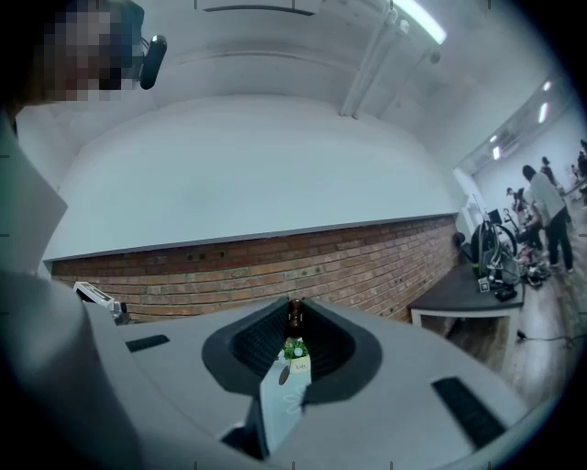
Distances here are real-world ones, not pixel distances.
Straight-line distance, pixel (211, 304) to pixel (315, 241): 69cm.
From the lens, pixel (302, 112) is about 113cm away.
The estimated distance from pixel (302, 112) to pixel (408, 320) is 208cm.
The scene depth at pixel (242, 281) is 70cm.
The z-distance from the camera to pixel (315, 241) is 85cm.
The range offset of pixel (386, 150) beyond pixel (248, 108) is 19cm.
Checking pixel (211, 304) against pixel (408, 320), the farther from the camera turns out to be pixel (408, 320).
